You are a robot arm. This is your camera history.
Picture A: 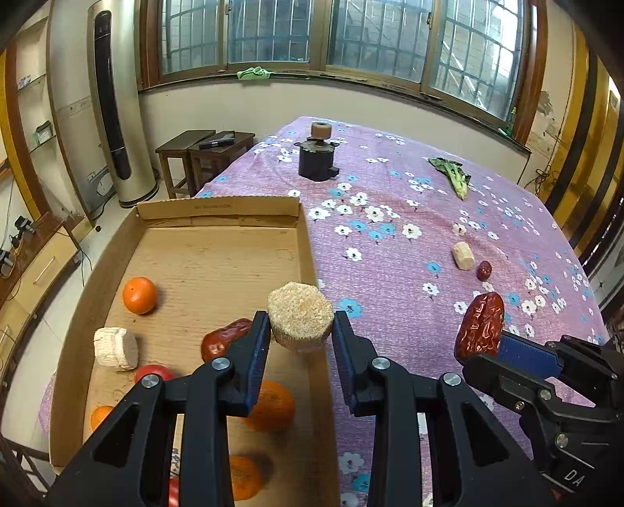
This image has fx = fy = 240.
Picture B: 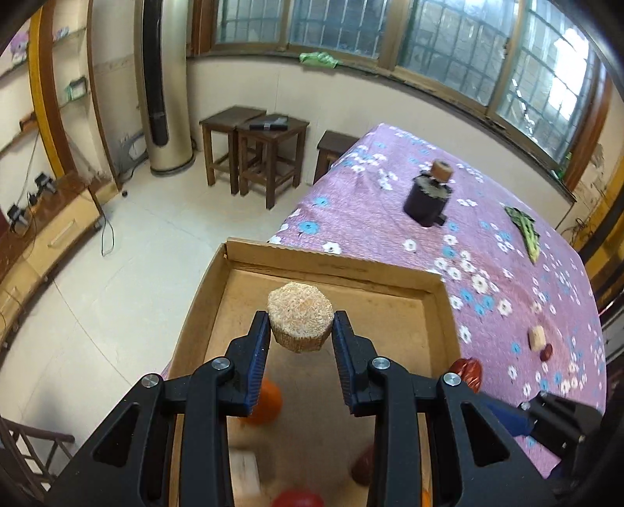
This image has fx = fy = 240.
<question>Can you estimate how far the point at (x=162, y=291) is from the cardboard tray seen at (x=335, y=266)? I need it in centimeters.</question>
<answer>Approximately 104.9 cm.</answer>
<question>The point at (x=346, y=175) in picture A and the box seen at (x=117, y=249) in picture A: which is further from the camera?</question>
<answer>The point at (x=346, y=175) in picture A.</answer>
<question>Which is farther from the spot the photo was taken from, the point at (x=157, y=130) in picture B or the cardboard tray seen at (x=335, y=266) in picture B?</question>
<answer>The point at (x=157, y=130) in picture B.</answer>
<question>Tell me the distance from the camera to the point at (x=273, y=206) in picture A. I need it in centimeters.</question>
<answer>Approximately 25.9 cm.</answer>
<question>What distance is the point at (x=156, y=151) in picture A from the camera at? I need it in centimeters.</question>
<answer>Approximately 120.0 cm.</answer>
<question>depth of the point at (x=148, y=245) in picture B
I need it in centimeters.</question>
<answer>Approximately 114.3 cm.</answer>
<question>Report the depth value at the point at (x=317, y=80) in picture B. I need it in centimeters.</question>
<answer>Approximately 107.0 cm.</answer>
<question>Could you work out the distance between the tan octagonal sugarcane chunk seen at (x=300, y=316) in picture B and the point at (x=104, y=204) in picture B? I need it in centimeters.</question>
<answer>Approximately 188.5 cm.</answer>
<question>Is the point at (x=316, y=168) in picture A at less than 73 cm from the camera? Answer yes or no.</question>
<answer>Yes.</answer>
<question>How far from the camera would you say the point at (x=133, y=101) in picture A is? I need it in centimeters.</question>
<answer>Approximately 112.6 cm.</answer>
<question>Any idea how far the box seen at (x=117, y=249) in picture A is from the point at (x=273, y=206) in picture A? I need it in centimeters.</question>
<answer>Approximately 18.1 cm.</answer>
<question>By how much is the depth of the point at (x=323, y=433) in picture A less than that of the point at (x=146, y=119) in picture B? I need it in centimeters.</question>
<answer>107.7 cm.</answer>
